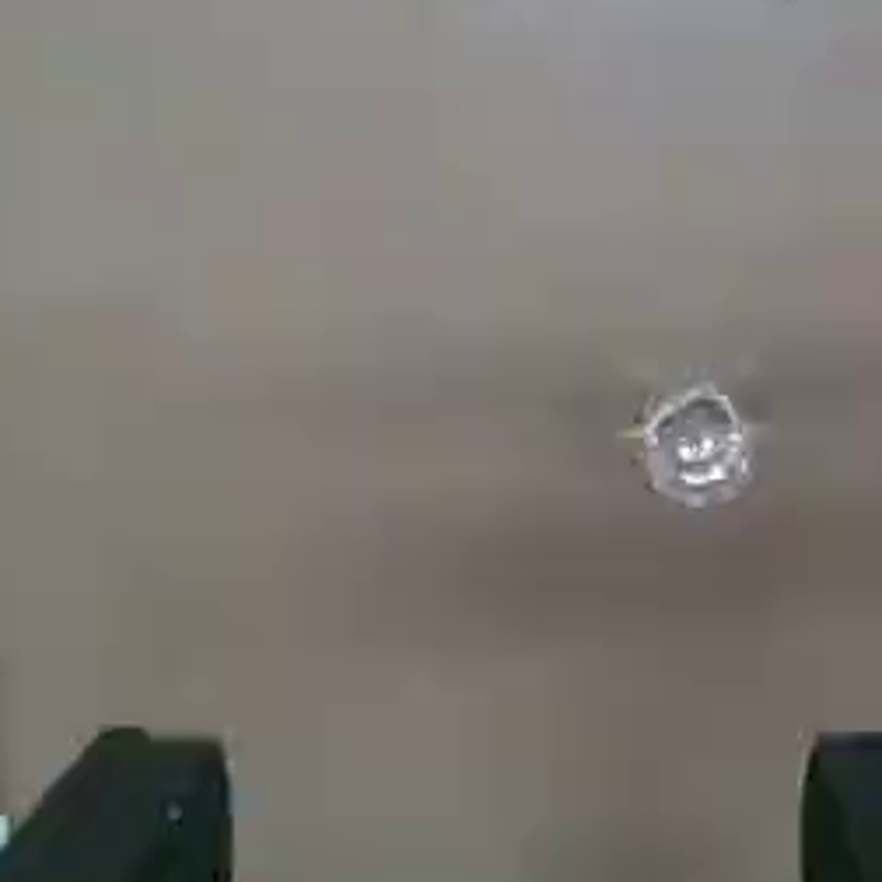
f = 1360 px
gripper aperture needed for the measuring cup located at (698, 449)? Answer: The measuring cup located at (698, 449): about 5.3 cm.
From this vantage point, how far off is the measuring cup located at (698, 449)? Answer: Roughly 63.8 cm.
